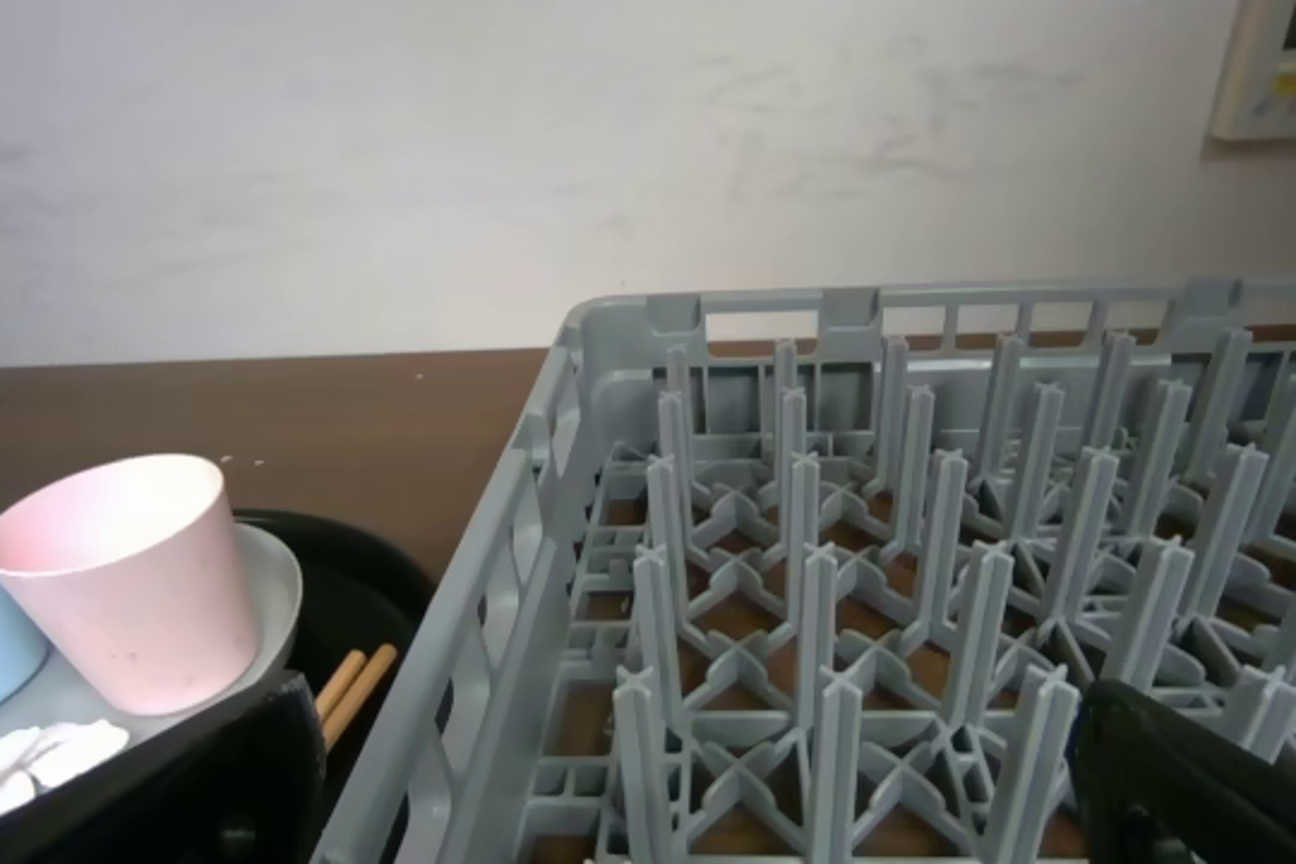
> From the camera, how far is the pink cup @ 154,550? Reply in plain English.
269 millimeters.
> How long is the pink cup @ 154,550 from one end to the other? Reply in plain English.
About 100 millimeters.
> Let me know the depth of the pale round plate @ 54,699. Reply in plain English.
Roughly 326 millimeters from the viewpoint.
